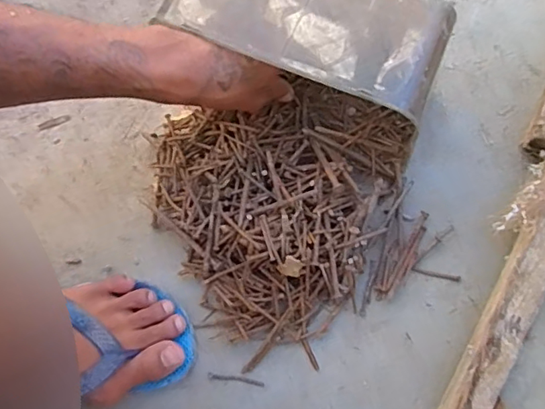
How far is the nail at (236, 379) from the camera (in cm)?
44.8
